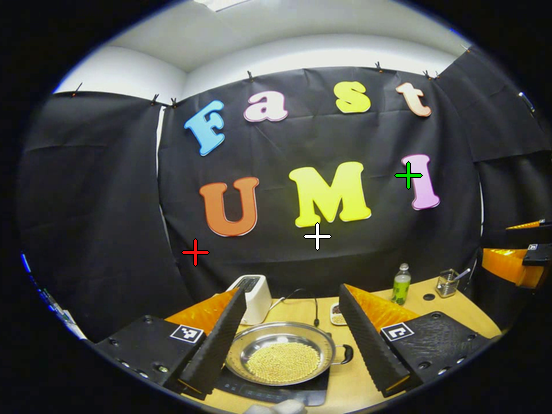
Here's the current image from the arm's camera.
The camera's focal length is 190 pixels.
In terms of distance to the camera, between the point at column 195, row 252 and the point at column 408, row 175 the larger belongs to the point at column 195, row 252.
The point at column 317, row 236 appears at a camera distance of 76 centimeters.
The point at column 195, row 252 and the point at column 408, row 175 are 111 centimeters apart.
